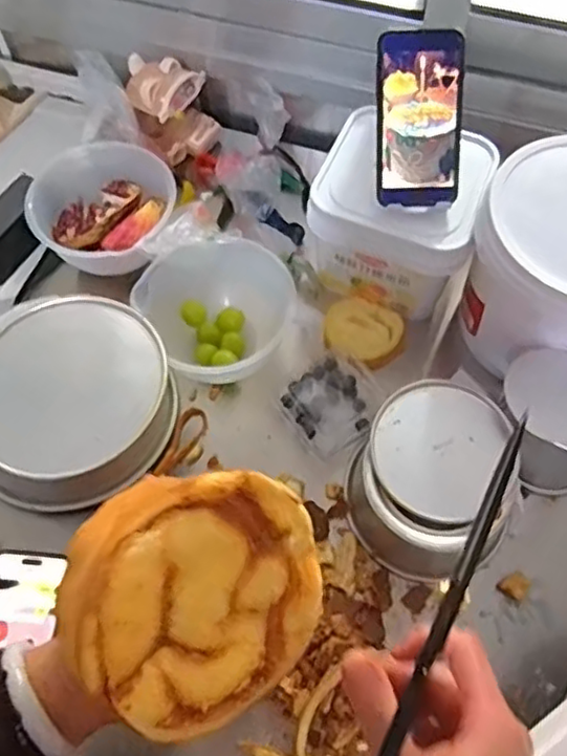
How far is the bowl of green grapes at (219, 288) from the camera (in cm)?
71.5
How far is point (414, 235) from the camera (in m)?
0.682
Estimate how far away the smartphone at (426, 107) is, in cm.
64.3
